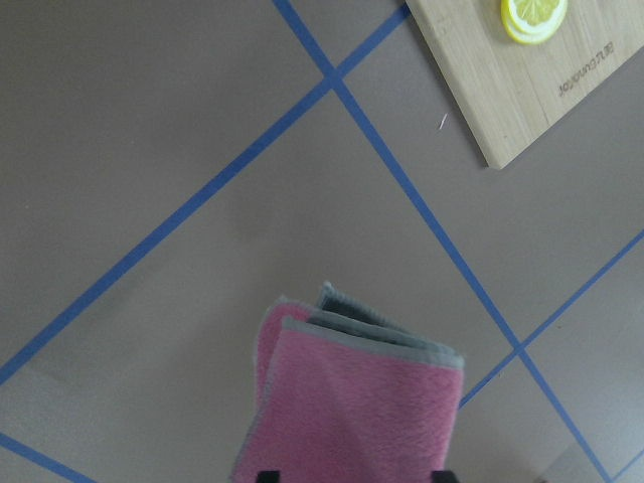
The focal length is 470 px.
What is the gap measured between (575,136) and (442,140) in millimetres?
159

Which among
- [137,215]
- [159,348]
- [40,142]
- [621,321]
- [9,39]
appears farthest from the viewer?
[621,321]

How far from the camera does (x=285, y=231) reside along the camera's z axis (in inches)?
15.92

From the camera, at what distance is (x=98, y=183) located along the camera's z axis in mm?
341

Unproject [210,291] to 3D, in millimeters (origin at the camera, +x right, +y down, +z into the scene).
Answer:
(-95, 40, 399)

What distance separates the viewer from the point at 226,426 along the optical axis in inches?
17.86

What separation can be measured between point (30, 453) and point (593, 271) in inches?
24.11

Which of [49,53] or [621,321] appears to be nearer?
[49,53]

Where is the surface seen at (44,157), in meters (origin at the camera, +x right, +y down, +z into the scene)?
(-0.192, -0.060, 0.323)

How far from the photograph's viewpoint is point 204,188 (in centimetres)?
36.8

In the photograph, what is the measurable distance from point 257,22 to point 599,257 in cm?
46.9

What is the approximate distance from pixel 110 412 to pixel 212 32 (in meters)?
0.323

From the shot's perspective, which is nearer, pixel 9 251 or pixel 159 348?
pixel 9 251

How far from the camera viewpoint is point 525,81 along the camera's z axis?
1.370 ft

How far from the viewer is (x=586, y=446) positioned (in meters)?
0.693

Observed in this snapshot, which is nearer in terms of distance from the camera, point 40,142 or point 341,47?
point 40,142

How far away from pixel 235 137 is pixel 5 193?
0.540ft

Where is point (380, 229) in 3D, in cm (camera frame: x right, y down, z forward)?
(5.5, -1.3, 43.7)

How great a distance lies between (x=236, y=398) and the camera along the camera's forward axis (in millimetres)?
446

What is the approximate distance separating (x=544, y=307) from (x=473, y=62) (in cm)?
30.9

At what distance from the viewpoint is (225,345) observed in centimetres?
42.3

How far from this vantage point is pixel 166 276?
15.01 inches

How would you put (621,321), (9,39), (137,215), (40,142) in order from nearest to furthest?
(9,39)
(40,142)
(137,215)
(621,321)
